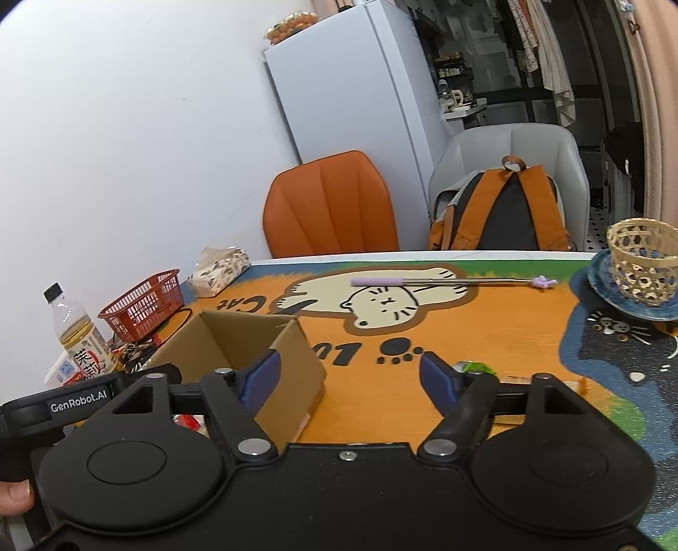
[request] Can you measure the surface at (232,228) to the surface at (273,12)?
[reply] Straight line: 1081 millimeters.
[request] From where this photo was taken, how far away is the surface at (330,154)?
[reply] About 1164 millimeters.
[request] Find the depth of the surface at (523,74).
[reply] Depth: 2131 millimeters.
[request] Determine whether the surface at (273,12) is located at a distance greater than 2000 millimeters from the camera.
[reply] no
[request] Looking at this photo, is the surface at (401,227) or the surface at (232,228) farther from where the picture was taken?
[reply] My answer is the surface at (401,227).
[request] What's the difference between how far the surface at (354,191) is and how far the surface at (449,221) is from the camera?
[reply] About 341 millimeters.
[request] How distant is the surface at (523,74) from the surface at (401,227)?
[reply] Around 2392 millimeters.
